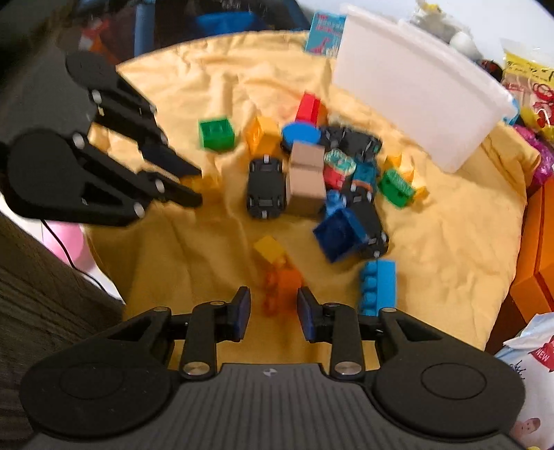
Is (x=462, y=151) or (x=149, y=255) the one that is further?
(x=462, y=151)

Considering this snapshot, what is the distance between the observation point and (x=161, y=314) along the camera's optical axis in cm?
8.4

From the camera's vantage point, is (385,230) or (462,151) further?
(462,151)

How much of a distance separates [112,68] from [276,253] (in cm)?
18.8

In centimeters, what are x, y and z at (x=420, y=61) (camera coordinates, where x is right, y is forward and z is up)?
(17.7, 22.4, 20.8)

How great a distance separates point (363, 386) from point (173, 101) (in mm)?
335

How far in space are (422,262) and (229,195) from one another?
0.187 meters

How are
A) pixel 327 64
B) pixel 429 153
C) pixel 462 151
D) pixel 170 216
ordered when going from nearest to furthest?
pixel 170 216 < pixel 462 151 < pixel 429 153 < pixel 327 64

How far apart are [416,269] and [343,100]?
0.263m

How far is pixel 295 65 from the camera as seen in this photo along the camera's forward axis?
0.369 m

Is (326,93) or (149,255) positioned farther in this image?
(326,93)

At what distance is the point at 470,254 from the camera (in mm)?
221

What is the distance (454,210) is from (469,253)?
2.29 inches

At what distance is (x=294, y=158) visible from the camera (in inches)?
8.65

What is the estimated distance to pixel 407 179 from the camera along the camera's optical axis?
24.5 centimetres

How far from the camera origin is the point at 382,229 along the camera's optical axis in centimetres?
20.8

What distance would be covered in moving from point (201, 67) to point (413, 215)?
36.3cm

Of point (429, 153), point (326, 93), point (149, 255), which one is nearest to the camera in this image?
point (149, 255)

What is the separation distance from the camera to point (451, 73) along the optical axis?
201 mm

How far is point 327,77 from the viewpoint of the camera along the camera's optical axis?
0.362m

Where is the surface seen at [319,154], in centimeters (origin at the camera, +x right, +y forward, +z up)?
(4.1, 22.7, 7.2)

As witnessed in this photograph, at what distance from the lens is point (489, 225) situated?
0.249m

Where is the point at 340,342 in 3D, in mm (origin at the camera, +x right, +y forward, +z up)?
(20, 70, -32)
